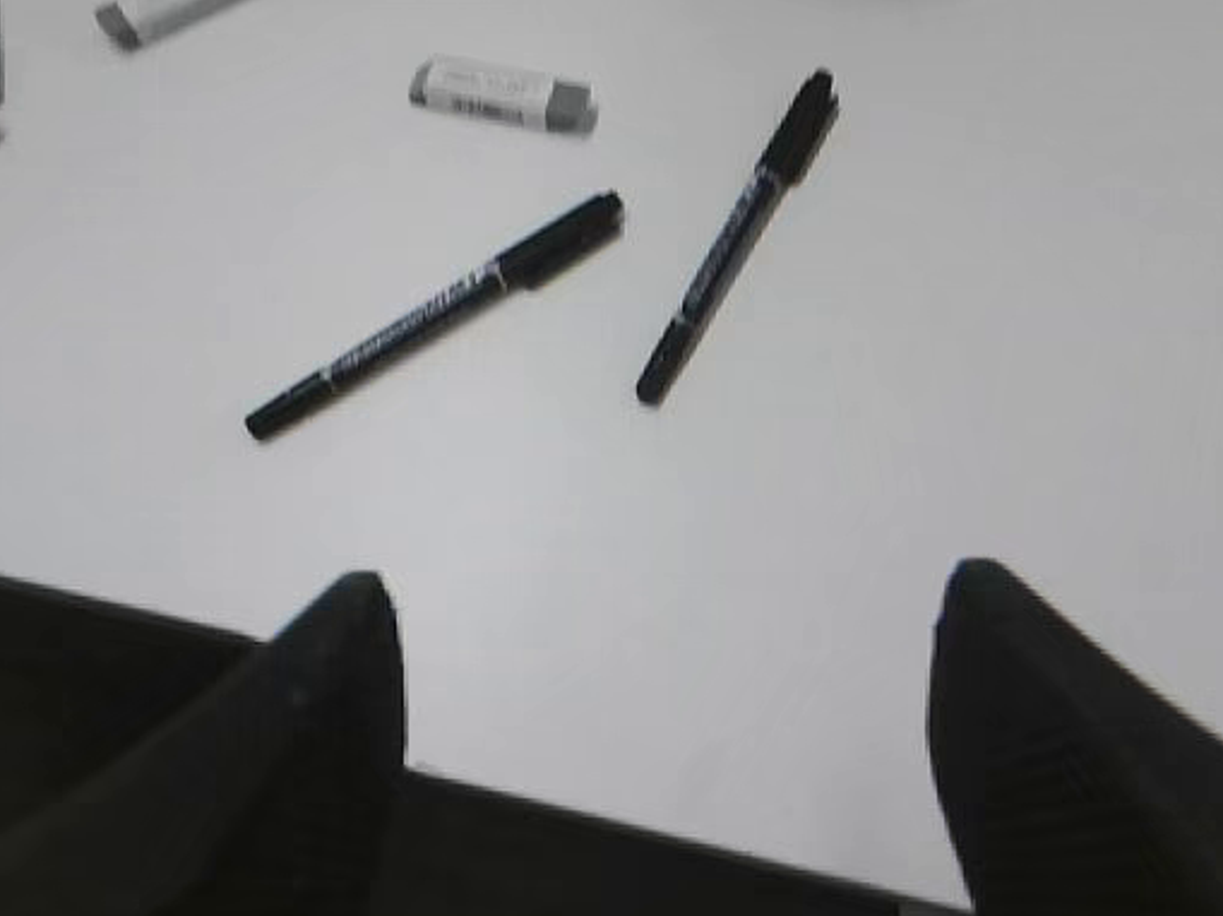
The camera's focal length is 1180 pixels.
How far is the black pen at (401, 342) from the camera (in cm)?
37.1
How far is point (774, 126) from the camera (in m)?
0.41
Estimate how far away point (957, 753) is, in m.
0.11
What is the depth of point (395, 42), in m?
0.43
